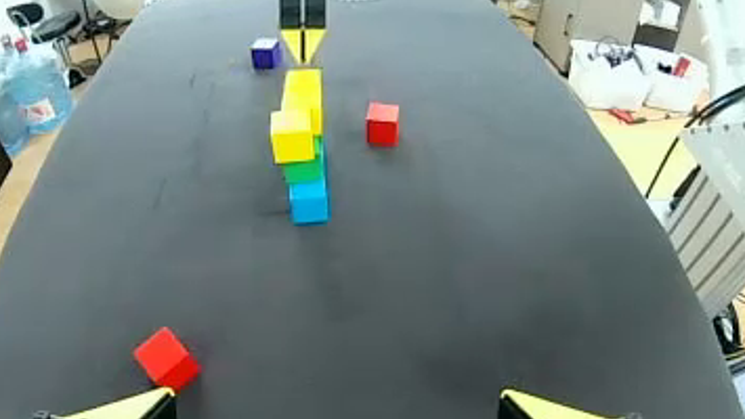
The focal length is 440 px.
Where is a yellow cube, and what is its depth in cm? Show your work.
Pixel: (288, 126)
Endpoints: (292, 109), (292, 162)
Size in the image = 162 - 109 = 53 px
Actual size ≈ 4.2 cm
Depth = focal length · actual size / size in the image = 440 · 4.2 / 53 = 34.9 cm
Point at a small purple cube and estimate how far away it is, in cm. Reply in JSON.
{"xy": [265, 49], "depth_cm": 53.5}
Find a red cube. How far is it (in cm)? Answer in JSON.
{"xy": [162, 353], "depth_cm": 27.8}
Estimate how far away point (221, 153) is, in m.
0.447
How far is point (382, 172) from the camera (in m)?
0.418
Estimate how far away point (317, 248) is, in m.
0.363
